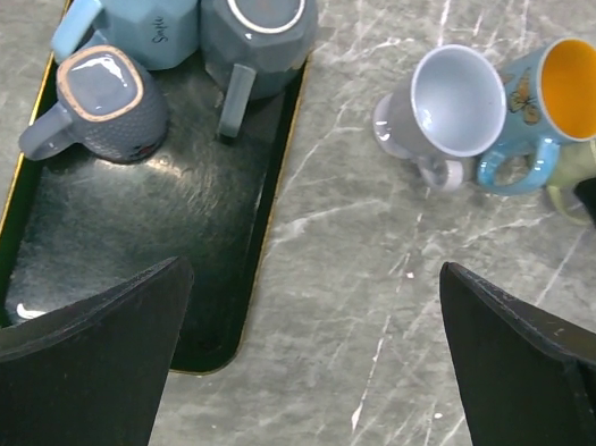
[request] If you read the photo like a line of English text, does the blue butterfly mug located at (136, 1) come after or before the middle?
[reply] before
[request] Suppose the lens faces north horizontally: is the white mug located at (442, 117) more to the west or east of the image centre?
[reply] east
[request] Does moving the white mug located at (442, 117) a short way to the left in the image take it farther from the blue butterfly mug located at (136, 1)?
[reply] no
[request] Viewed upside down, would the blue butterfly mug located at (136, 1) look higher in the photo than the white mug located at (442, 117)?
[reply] no
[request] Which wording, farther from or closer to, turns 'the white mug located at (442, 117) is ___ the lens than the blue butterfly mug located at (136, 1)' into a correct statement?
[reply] farther from
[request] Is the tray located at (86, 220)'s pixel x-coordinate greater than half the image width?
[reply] no
